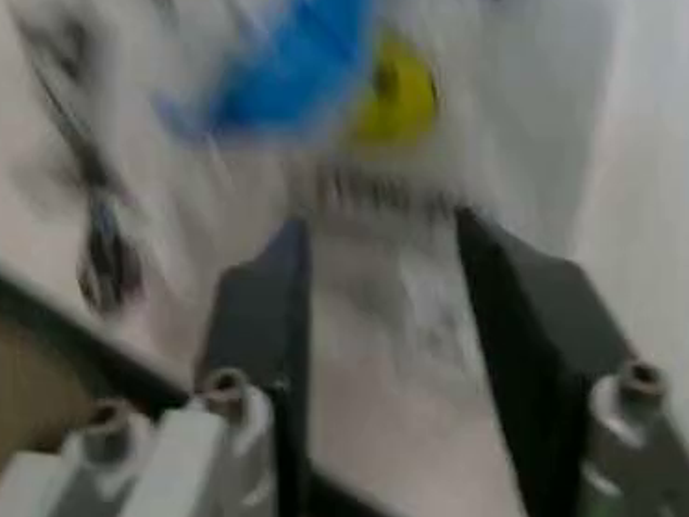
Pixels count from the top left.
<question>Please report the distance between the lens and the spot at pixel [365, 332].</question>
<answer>Close to 18.3 in.</answer>
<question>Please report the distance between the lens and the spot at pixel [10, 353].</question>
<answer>Close to 27.2 in.</answer>
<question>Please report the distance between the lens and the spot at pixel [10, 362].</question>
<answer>Close to 26.8 in.</answer>
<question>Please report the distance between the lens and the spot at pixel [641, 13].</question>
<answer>Close to 15.8 in.</answer>
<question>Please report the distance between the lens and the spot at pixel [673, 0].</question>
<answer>Close to 15.5 in.</answer>
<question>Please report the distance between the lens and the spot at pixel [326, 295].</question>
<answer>Close to 18.3 in.</answer>
